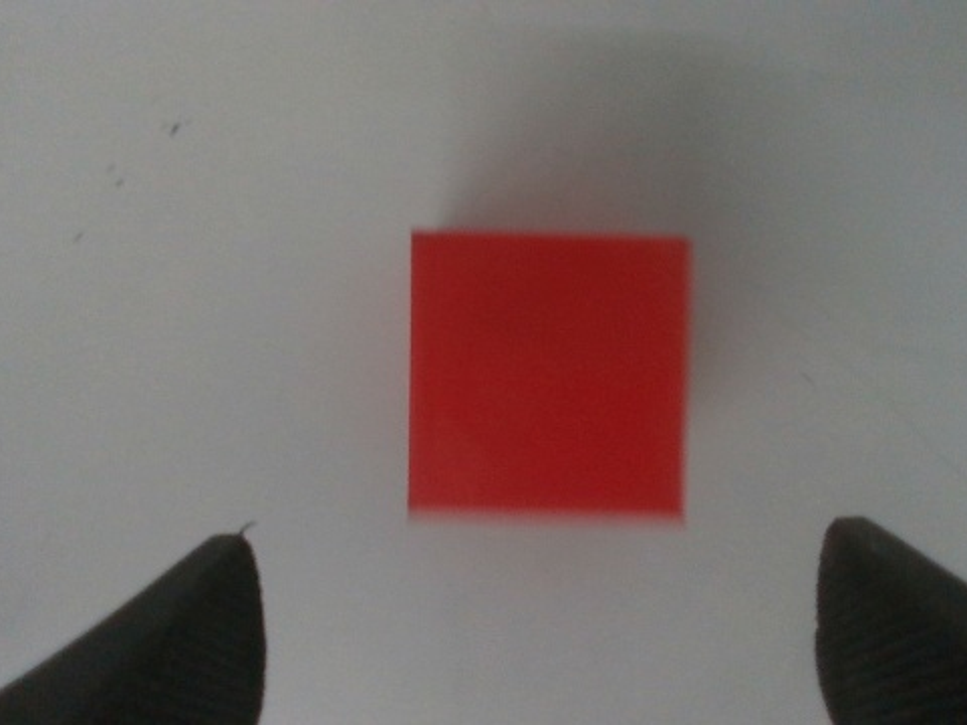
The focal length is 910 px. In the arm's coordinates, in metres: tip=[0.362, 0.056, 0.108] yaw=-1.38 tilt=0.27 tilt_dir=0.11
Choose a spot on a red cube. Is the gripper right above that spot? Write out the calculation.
Red cube: pixel (550, 311)
Going straight down, the gripper lands at: (532, 502)
Error right in the image ~ 0.004 m
Error up in the image ~ 0.033 m
Image right, in the arm's axes = (cos(yaw), sin(yaw)) = (cos(-1.38), sin(-1.38)) = (0.190, -0.982)
Image up, in the arm's axes = (-sin(yaw), cos(yaw)) = (0.982, 0.190)
Move = error right * image right + error up * image up = 0.004 * (0.190, -0.982) + 0.033 * (0.982, 0.190) = (0.033, 0.002) m
Goal = tip + move = (0.362, 0.056) + (0.033, 0.002) = (0.395, 0.058) m
Length of the move = sqrt(0.033**2 + 0.002**2) = 0.033 m
Lined up (within 0.02 m)? 0.033 >= 0.02, so no
